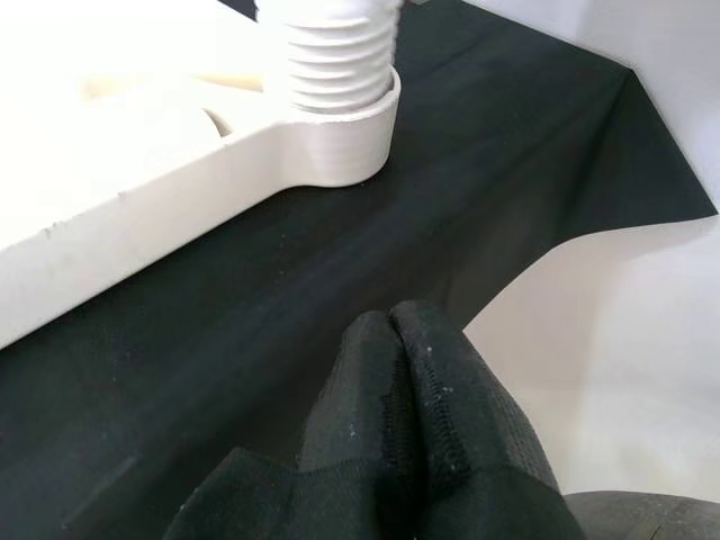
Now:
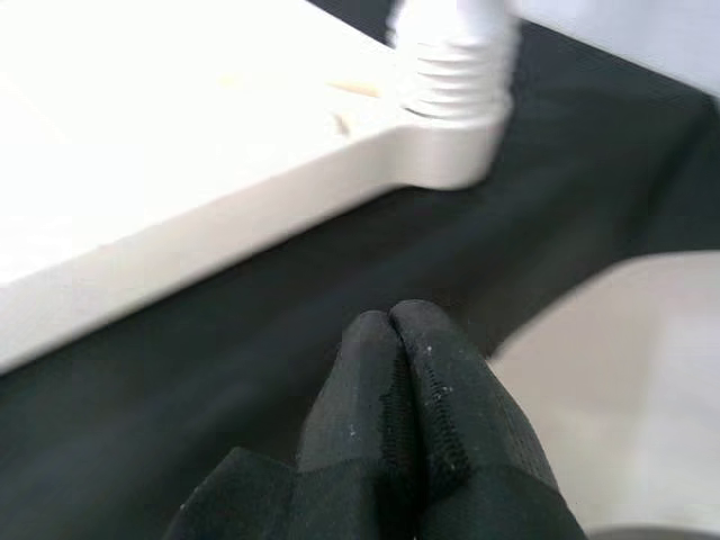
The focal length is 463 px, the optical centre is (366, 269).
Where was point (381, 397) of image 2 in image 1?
on the gripper
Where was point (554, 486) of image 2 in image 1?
on the gripper
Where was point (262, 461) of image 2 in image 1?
on the gripper
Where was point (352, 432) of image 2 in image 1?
on the gripper
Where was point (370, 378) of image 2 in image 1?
on the gripper
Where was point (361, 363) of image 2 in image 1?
on the gripper
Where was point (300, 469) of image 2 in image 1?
on the gripper
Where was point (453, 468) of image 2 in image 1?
on the gripper
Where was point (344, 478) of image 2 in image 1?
on the gripper
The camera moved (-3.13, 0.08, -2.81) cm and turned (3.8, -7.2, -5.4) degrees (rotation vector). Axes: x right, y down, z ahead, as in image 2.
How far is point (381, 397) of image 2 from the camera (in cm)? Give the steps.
Same point in image 1: it moves with the camera, so can't triangulate
Estimated depth ≈ 6.7 cm
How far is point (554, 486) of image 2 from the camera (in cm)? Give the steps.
Same point in image 1: it moves with the camera, so can't triangulate
Estimated depth ≈ 5.9 cm
